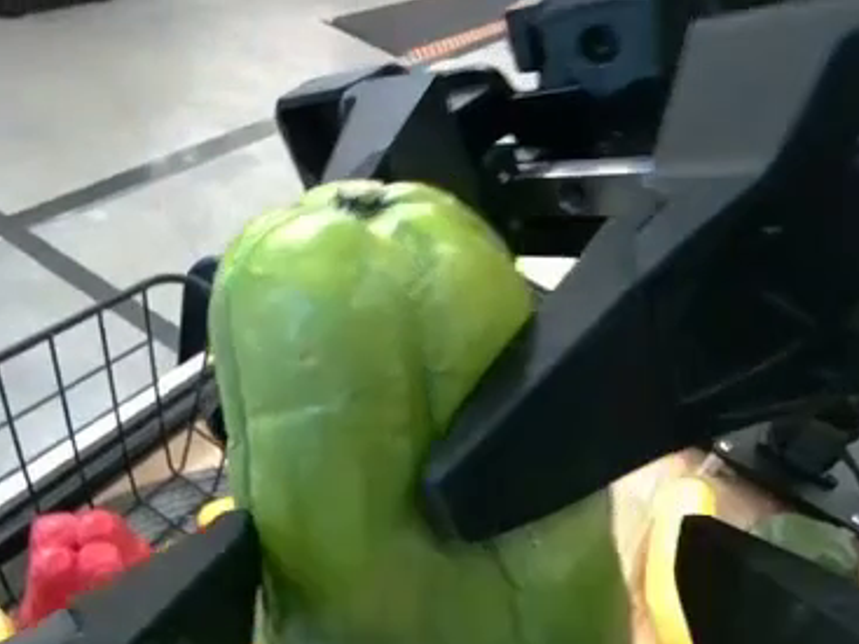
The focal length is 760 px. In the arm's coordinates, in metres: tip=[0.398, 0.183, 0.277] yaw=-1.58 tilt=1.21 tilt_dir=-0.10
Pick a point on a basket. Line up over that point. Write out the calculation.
Basket: pixel (55, 462)
Where the gripper would land: (486, 551)
Gap right in the picture ≈ -0.164 m
Gap up in the picture ≈ 0.244 m
Picture right, in the arm's axes = (cos(yaw), sin(yaw)) = (cos(-1.58), sin(-1.58)) = (-0.009, -1.000)
Picture up, in the arm's axes = (-sin(yaw), cos(yaw)) = (1.000, -0.009)
Move = gap right · picture right + gap up · picture up = -0.164 · (-0.009, -1.000) + 0.244 · (1.000, -0.009) = (0.245, 0.162) m
Target = tip + move = (0.398, 0.183) + (0.245, 0.162) = (0.643, 0.345) m
Length of the move = √(0.245² + 0.162²) = 0.294 m
Lined up to begin with (within 0.02 m)? 0.294 ≥ 0.02, so no
